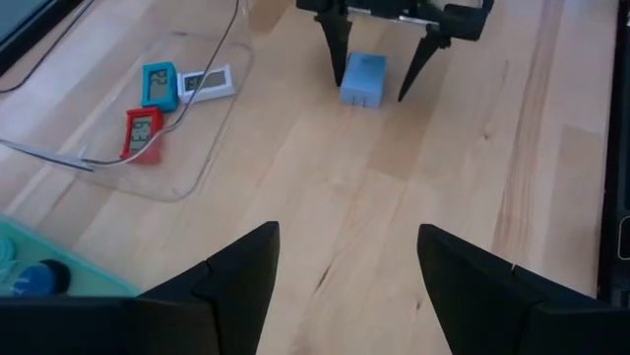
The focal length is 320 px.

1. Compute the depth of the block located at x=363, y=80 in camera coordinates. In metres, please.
~0.361m
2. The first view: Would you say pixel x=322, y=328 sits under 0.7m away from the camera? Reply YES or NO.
YES
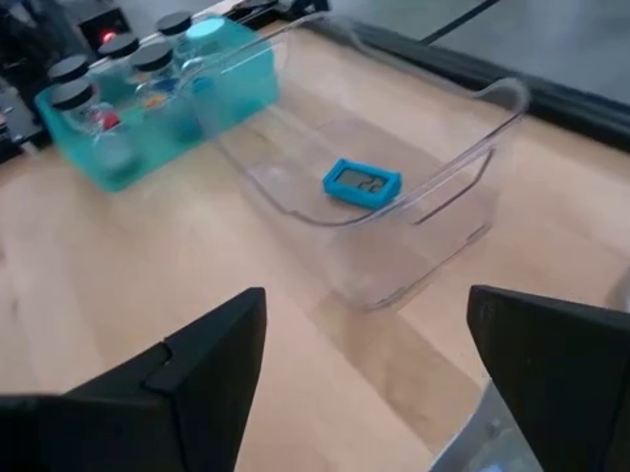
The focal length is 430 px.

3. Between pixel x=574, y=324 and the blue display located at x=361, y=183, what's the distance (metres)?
~0.311m
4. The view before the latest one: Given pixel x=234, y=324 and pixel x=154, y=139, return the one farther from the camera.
pixel x=154, y=139
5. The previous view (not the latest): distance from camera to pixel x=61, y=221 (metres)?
~0.325m
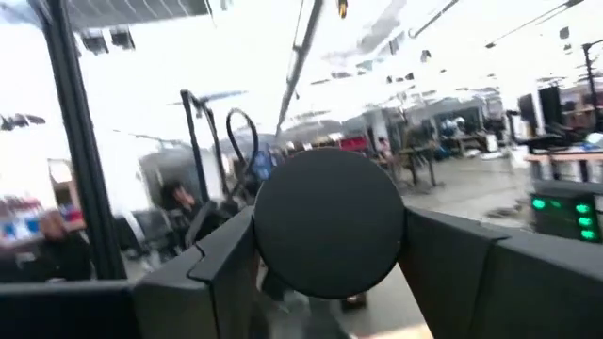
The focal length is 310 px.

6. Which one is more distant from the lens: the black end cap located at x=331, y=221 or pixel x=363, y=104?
pixel x=363, y=104
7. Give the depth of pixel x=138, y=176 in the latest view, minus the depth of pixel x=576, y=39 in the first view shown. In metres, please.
3.388m
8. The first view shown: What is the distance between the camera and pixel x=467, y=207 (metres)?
~0.323m
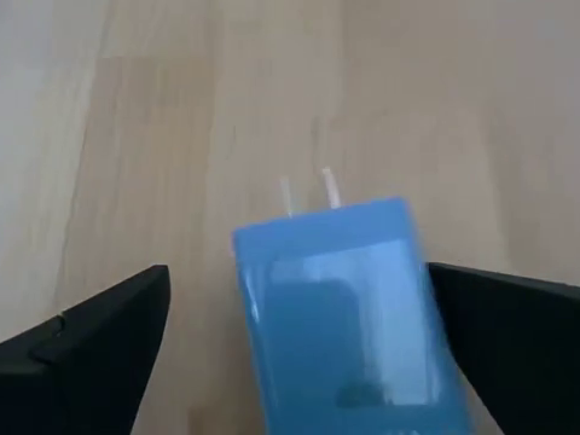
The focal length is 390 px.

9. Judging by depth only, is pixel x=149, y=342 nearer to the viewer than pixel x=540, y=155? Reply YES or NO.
YES
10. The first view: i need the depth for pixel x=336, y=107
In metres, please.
~0.378m
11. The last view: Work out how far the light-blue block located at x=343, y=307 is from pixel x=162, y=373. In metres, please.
~0.060m
